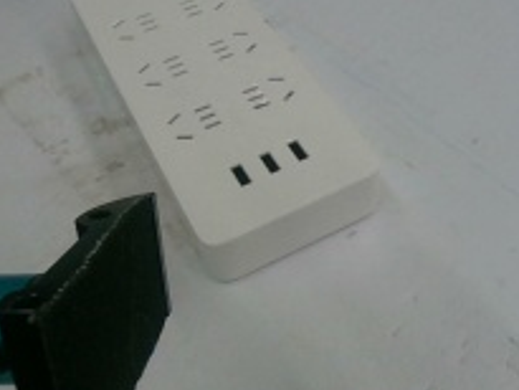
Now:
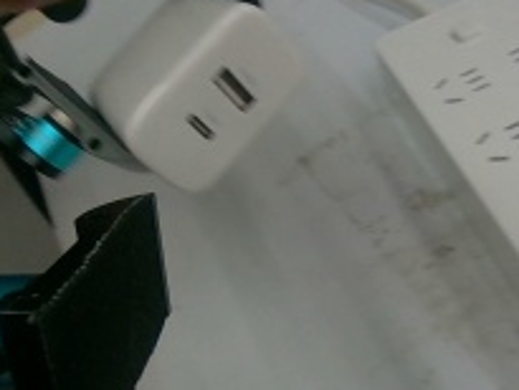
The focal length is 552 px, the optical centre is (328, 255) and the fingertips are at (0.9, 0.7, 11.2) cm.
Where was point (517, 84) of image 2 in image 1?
[181, 28]
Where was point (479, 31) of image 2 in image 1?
out of view
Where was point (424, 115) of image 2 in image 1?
[98, 49]
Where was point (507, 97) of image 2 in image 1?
[170, 37]
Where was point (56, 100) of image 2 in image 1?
out of view
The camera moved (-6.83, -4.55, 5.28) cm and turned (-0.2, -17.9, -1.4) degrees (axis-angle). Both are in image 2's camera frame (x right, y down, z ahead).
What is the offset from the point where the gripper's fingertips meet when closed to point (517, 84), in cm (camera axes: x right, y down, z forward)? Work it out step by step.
Same point in image 1: (181, 28)
Lens distortion: small
Corrected for the turn = (181, 28) rotated by (0.2, 17.9, 1.4) degrees = (362, 31)
Disparity in x = 362 - 517 = -155 px
Pixels from centre = 362 - 328 = 34 px
Depth = (focal length * move right - pixels from centre * move ahead) / disparity = (552 * (-6.83) - 34 * 5.28) / (-155) = (-3770.16 - 179.52) / (-155) = -3949.68 / (-155) = 25.5 cm
Right of the camera = (x - centre x) * depth / focal length = (517 - 328) * 25.5 / 552 = 8.7 cm
Down from the camera = (y - centre y) * depth / focal length = (84 - 255) * 25.5 / 552 = -7.9 cm
From the fingertips = (right, down, depth) - fingertips = (8.7, -7.9, 25.5) - (0.9, 0.7, 11.2) = (7.8, -8.6, 14.3) cm
Between the fingers? no
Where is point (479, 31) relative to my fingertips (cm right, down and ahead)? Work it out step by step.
Same point in image 1: out of view, so can't triangulate
Estimated depth ≈ 27.6 cm
Right of the camera = (x - centre x) * depth / focal length = (479 - 328) * 27.6 / 552 = 7.6 cm
Down from the camera = (y - centre y) * depth / focal length = (31 - 255) * 27.6 / 552 = -11.2 cm
From the fingertips = (right, down, depth) - fingertips = (7.6, -11.2, 27.6) - (0.9, 0.7, 11.2) = (6.7, -11.9, 16.4) cm
Between the fingers? no
